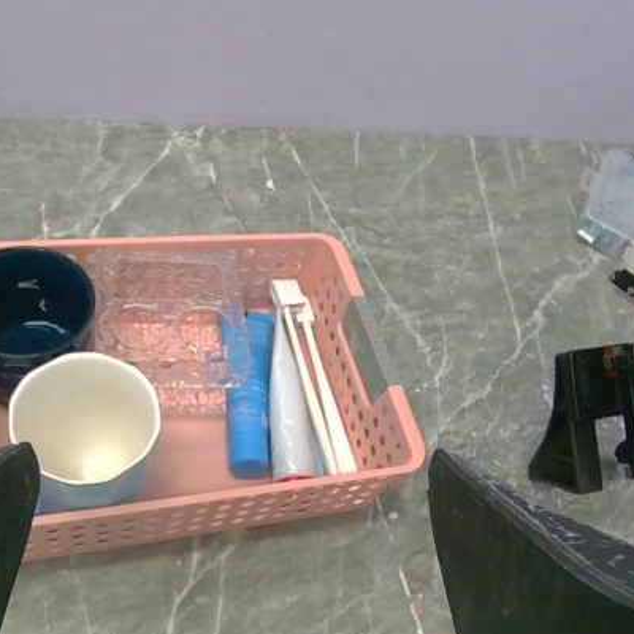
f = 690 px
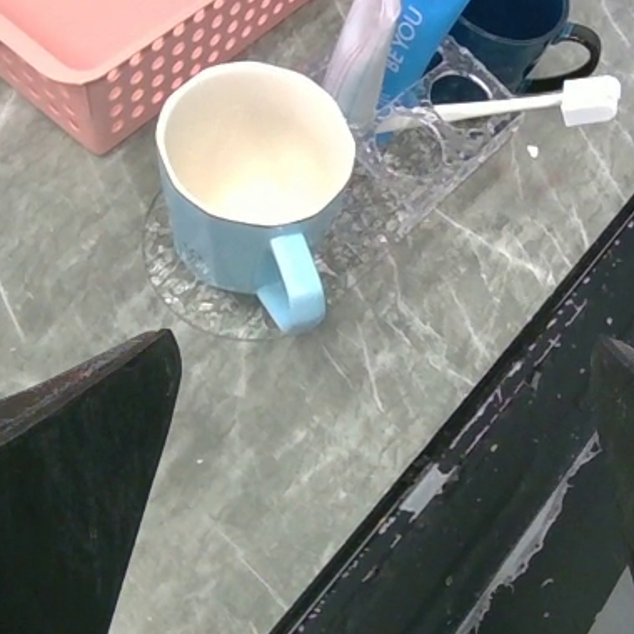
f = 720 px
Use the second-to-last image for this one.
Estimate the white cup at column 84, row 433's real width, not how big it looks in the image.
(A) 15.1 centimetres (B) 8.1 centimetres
B
